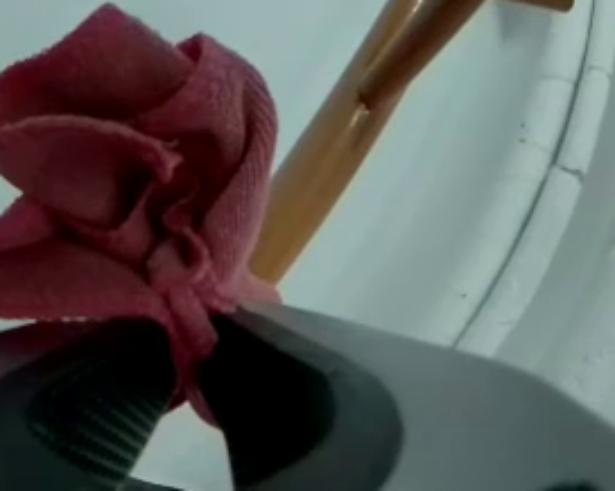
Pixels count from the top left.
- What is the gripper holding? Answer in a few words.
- A reddish-pink cloth
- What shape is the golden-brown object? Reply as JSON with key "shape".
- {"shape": "long bar"}
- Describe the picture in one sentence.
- A gripper pinches a bunched-up reddish-pink cloth in front of a shiny golden-brown bar and a smooth, pale surface with a curved, cracked-looking line.
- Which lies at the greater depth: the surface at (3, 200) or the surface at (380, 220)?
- the surface at (380, 220)
